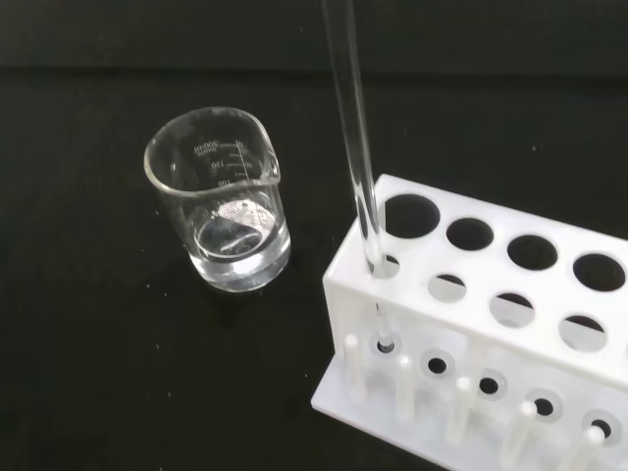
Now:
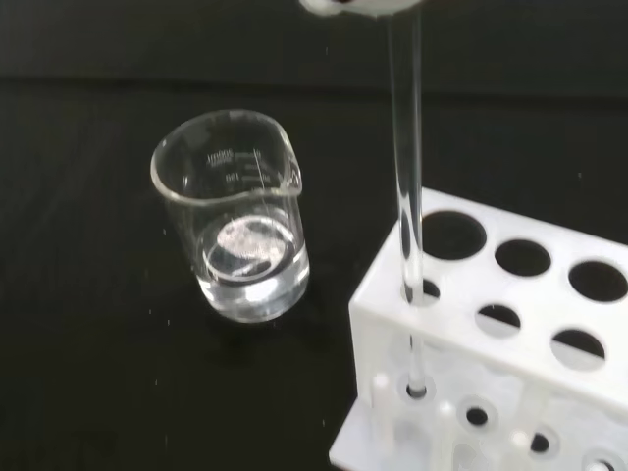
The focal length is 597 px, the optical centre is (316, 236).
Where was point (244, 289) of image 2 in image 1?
[232, 265]
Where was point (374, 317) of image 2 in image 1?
[344, 288]
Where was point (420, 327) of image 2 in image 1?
[382, 296]
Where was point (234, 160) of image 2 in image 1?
[218, 150]
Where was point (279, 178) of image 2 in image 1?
[260, 165]
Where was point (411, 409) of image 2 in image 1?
[381, 362]
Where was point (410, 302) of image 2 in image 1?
[373, 275]
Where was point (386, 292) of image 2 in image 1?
[353, 268]
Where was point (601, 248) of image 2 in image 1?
[536, 224]
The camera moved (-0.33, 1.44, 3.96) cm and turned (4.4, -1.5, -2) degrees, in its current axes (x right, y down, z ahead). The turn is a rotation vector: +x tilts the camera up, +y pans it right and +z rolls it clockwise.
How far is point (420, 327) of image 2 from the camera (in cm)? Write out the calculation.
Same point in image 1: (382, 296)
Lens distortion: small
Without the rotation = (382, 296) rotated by (-4.4, 1.5, 2) degrees = (396, 346)
Shift in x = 396 - 420 = -24 px
Pixels from centre = 396 - 316 = 80 px
Depth = (focal length * move right - pixels from centre * move ahead) / shift = (597 * (-0.33) - 80 * 3.96) / (-24) = (-197.01 - 316.8) / (-24) = -513.81 / (-24) = 21.4 cm
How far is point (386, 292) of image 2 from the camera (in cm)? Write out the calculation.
Same point in image 1: (353, 268)
Lens distortion: small
Without the rotation = (353, 268) rotated by (-4.4, 1.5, 2) degrees = (367, 316)
Shift in y = 316 - 292 = 24 px
Pixels from centre = 316 - 236 = 80 px
Depth = (focal length * move down - pixels from centre * move ahead) / shift = (597 * 1.44 - 80 * 3.96) / 24 = (859.68 - 316.8) / 24 = 542.88 / 24 = 22.6 cm
